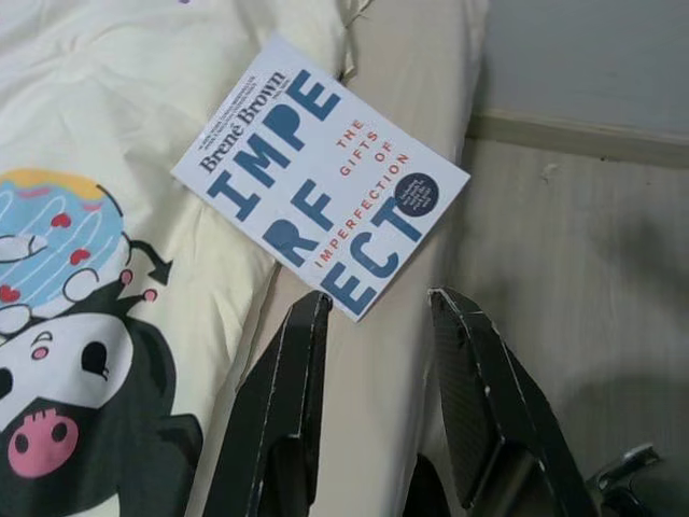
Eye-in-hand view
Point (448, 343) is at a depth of 9.7 cm.
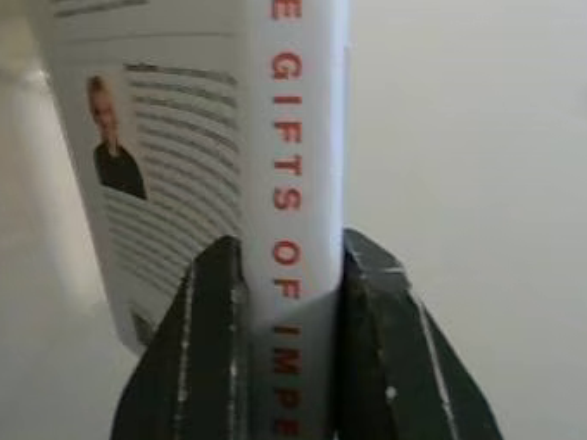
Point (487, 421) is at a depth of 7.4 cm.
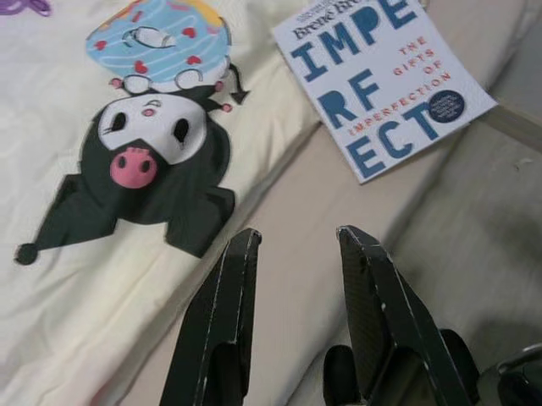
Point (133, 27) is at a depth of 35.2 cm.
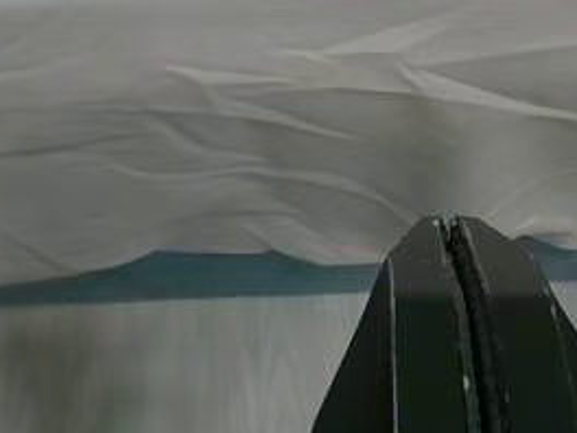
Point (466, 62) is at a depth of 29.2 cm.
